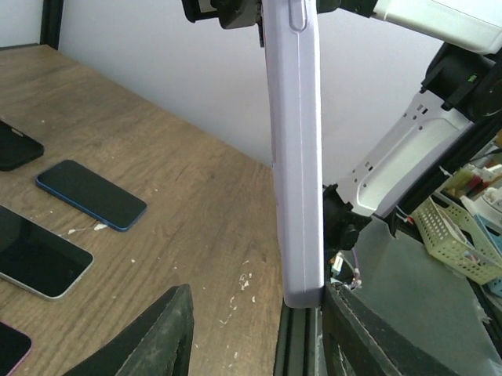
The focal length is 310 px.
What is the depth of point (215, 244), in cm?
50.4
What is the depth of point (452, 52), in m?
0.388
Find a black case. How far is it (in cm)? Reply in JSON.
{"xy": [20, 149], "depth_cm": 45.2}
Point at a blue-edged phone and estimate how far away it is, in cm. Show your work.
Location: (67, 180)
Edge pixels: (48, 169), (136, 220)
Apparent span = √((136 - 48)² + (220 - 169)²) = 102 px
Real span ≈ 14.9 cm
Distance from the camera = focal length · real span / apparent span = 310 · 14.9 / 102 = 45.3 cm
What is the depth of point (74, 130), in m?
0.551
